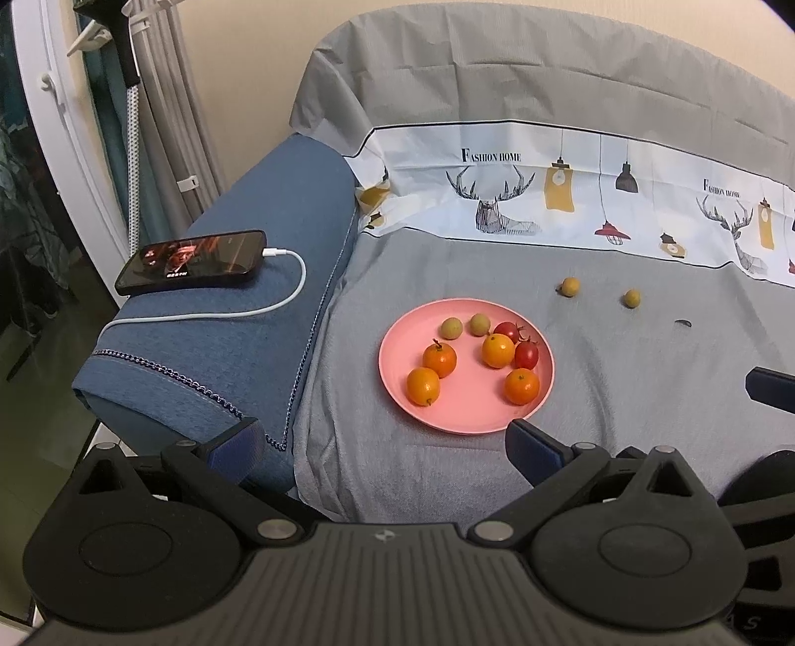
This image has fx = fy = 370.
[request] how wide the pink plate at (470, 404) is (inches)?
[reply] 7.8 inches
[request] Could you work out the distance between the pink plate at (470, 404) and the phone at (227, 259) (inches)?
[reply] 11.3 inches
